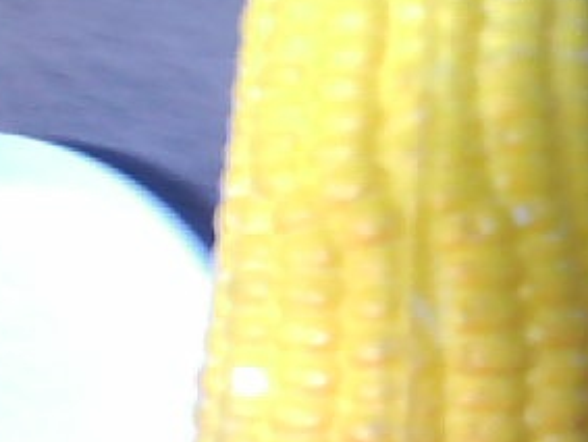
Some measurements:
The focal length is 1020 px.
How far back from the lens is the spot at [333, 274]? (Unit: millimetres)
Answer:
about 89 millimetres
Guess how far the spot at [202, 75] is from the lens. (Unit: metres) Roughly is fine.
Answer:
about 0.28 metres
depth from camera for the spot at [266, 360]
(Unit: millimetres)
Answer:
about 91 millimetres
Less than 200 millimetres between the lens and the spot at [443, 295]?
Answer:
yep
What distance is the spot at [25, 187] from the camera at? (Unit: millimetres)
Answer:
about 279 millimetres
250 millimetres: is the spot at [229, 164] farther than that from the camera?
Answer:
nope
